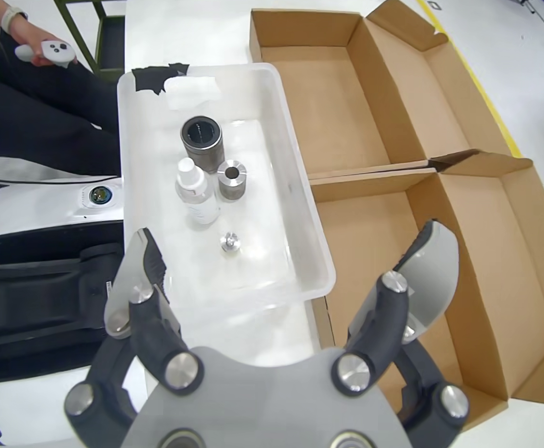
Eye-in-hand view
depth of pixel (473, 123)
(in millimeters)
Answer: 425 mm
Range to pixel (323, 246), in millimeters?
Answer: 241 mm
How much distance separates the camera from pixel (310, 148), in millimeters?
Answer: 378 mm
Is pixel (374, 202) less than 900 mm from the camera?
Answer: yes
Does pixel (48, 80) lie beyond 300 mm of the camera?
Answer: yes
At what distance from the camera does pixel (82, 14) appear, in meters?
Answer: 1.103 m
